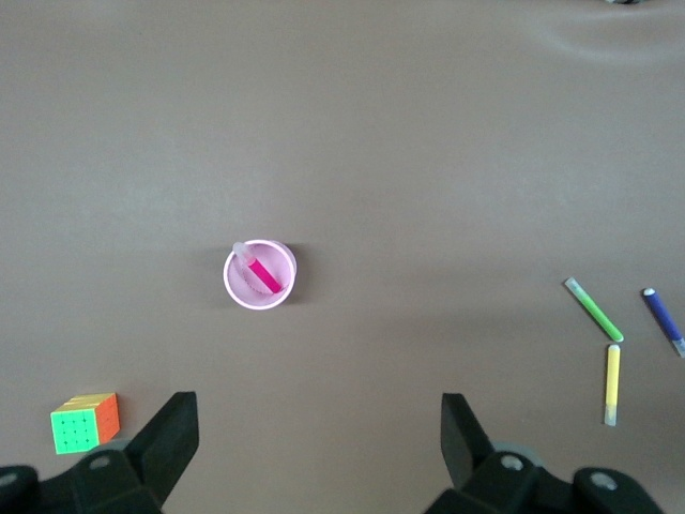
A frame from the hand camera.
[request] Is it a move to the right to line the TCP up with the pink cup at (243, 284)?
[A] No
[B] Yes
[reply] A
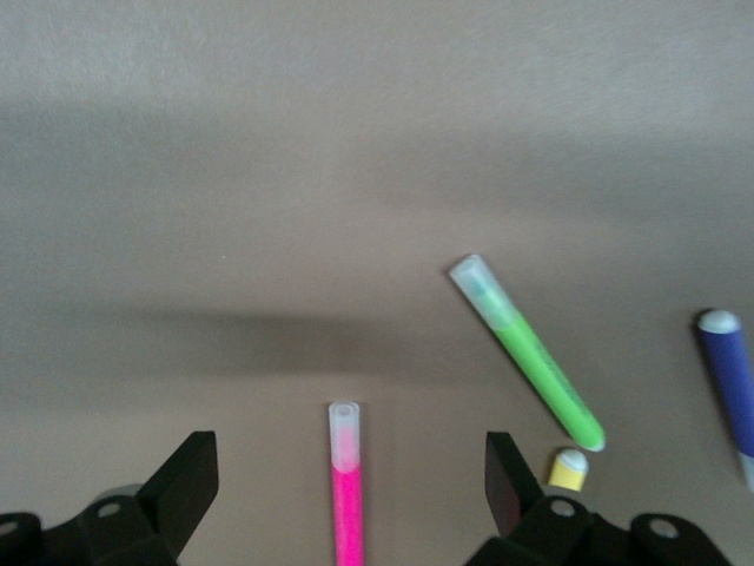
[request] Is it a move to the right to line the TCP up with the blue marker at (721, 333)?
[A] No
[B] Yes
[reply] B
